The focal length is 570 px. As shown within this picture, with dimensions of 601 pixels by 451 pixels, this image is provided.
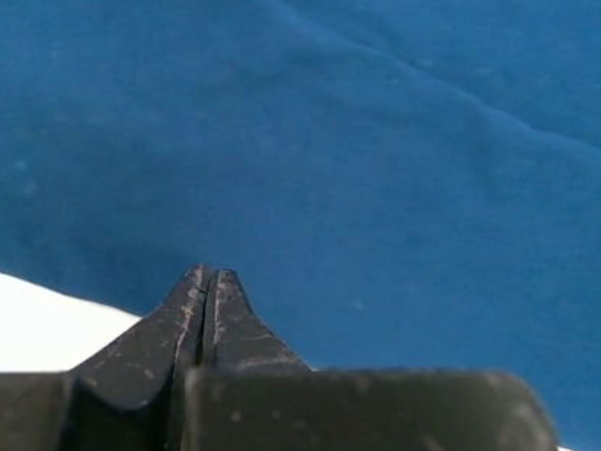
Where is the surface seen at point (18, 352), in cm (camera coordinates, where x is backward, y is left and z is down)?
(-18.1, 9.4, 4.3)

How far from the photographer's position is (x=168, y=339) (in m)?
0.093

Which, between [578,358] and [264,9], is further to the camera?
[578,358]

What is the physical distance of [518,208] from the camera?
0.201 meters

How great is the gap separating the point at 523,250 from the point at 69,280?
0.152 metres

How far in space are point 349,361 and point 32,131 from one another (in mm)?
129

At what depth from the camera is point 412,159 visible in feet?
0.638

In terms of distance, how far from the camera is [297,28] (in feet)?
0.614

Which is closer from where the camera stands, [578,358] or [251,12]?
[251,12]

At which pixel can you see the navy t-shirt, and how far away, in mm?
(258, 111), 186 mm

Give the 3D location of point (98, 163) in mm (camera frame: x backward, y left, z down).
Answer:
(-179, 66, -20)

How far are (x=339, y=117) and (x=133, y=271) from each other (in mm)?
85

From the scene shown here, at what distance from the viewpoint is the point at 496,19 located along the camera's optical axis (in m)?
0.197

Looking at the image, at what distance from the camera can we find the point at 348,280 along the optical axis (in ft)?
0.633

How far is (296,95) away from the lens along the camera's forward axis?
188mm

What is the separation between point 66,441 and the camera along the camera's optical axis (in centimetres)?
3.7

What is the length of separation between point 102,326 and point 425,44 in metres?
0.142
